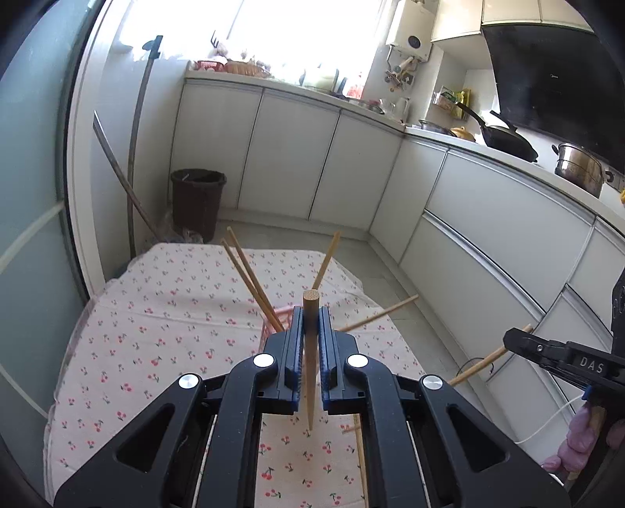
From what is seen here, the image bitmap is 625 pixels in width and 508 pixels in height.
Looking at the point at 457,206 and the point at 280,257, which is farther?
the point at 457,206

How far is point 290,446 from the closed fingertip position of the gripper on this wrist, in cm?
23.3

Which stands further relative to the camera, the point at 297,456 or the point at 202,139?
the point at 202,139

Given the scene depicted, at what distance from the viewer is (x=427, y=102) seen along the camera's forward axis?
1.331m

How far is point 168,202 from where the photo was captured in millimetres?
1082

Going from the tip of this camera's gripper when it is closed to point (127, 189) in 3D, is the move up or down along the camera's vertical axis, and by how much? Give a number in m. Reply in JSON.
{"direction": "up", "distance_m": 0.195}

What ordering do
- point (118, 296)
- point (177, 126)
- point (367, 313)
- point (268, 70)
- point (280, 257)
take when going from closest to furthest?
point (118, 296) < point (367, 313) < point (280, 257) < point (177, 126) < point (268, 70)

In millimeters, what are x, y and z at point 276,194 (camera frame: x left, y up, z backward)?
(192, 327, -1248)

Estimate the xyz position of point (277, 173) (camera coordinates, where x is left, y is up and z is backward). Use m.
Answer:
(0.178, 0.421, -1.186)

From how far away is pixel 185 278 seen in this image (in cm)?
43.9

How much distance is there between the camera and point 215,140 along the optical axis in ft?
3.330

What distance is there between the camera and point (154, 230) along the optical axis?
0.580 m

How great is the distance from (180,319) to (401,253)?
3.540 ft

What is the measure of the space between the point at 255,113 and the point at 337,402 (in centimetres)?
120.9

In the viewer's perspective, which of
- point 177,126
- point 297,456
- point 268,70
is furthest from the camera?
point 268,70

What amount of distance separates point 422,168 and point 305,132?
24.10 inches

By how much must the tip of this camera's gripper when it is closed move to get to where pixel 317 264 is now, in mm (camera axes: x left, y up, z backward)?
(-14, 12, -498)

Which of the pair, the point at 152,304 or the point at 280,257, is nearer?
the point at 152,304

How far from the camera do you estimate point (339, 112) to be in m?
1.073

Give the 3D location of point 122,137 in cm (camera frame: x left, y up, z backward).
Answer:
(56.6, 35.1, -48.5)

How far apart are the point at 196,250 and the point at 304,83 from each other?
1.413 m

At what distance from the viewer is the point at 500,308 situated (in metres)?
0.610

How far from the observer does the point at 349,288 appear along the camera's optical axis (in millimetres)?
567

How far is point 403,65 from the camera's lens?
4.308 feet

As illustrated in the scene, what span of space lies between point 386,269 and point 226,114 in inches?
46.21

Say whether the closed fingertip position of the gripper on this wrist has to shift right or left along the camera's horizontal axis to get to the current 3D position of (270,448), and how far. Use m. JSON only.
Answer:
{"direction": "left", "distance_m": 0.051}

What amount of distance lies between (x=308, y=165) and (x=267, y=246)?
47.0 cm
